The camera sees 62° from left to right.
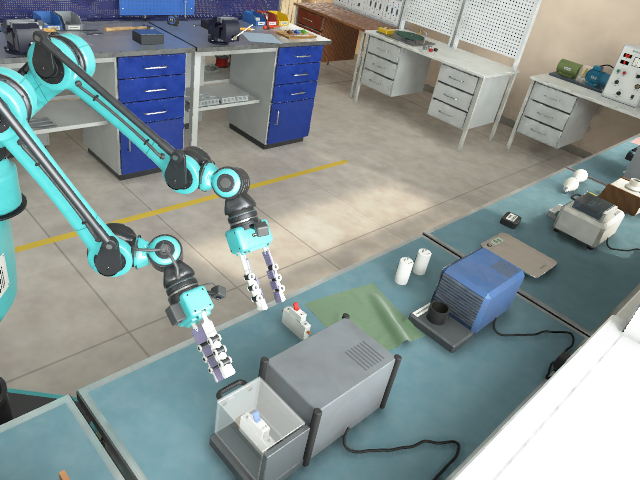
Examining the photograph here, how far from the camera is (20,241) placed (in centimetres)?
280.9

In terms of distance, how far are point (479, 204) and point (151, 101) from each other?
2.475 metres

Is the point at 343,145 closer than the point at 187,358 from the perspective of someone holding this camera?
No

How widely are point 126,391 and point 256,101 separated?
3281 mm

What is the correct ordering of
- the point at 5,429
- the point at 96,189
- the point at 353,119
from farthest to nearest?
the point at 353,119
the point at 96,189
the point at 5,429

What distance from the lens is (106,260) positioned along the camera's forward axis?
3.264ft

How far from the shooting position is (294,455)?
3.192 ft

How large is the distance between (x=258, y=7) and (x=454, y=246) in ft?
10.467

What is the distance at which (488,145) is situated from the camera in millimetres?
5233

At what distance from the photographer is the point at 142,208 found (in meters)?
3.267

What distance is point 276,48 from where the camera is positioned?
3.808 m

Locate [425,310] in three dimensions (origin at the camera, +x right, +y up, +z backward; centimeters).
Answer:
(28.7, -19.2, -145.2)

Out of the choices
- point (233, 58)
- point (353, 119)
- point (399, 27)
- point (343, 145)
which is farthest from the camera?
point (399, 27)

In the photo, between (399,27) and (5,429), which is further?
(399,27)

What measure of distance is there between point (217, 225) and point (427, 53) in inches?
110.61

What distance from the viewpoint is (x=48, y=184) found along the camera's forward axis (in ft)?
3.035

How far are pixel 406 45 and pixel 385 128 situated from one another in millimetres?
787

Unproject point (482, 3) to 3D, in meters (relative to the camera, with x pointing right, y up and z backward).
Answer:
(1.498, 2.181, -4.923)

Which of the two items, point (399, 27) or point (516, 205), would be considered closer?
point (516, 205)

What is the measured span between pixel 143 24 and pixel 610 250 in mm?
3024

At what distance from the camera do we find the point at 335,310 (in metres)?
1.434

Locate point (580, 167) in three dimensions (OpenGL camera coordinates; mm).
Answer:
(1301, 362, -2667)

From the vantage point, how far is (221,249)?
3050 mm
